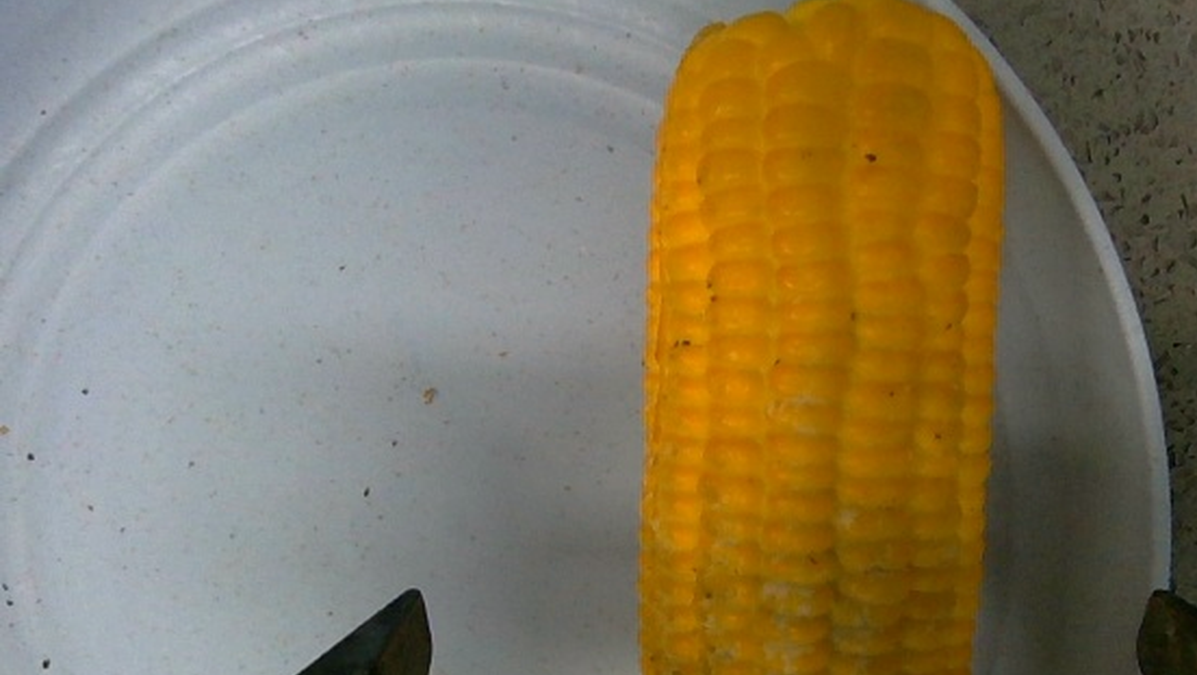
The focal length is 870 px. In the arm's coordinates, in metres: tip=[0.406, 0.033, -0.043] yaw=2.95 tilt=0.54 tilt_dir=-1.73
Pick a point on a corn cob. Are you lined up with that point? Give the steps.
Corn cob: at (822, 452)
Where the gripper would land: (761, 607)
Offset right in the image ≈ 0.007 m
Offset up in the image ≈ 0.019 m
Image right, in the arm's axes = (cos(yaw), sin(yaw)) = (cos(2.95), sin(2.95)) = (-0.982, 0.190)
Image up, in the arm's axes = (-sin(yaw), cos(yaw)) = (-0.190, -0.982)
Move = offset right × image right + offset up × image up = 0.007 × (-0.982, 0.190) + 0.019 × (-0.190, -0.982) = (-0.010, -0.017) m
Goal = tip + move = (0.406, 0.033) + (-0.010, -0.017) = (0.396, 0.016) m
Distance to move = √((-0.010)² + (-0.017)²) = 0.01972 m
Lined up (within 0.02 m)? 0.01972 < 0.02, so yes
